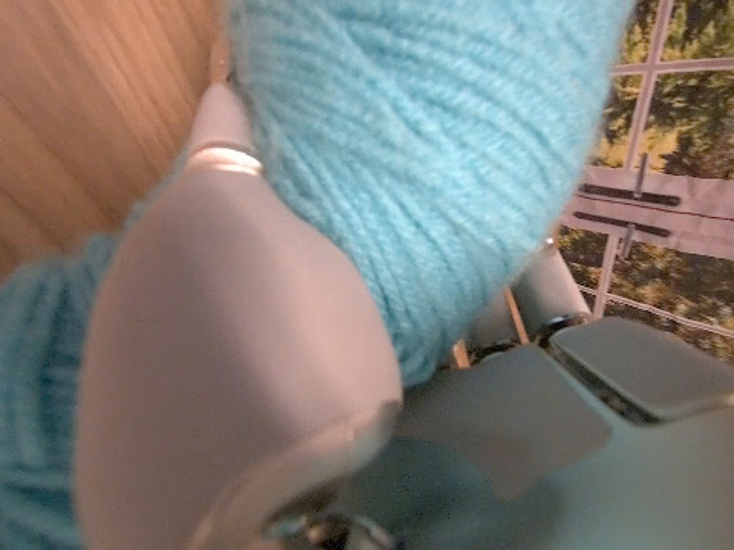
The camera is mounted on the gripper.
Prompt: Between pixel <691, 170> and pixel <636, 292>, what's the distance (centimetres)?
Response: Roughly 19.9 centimetres.

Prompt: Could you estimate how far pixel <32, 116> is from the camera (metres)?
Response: Roughly 0.106 metres.

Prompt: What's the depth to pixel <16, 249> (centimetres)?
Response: Roughly 11.0 centimetres.

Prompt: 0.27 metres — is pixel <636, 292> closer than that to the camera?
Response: No.

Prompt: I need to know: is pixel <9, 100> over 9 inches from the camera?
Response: No.

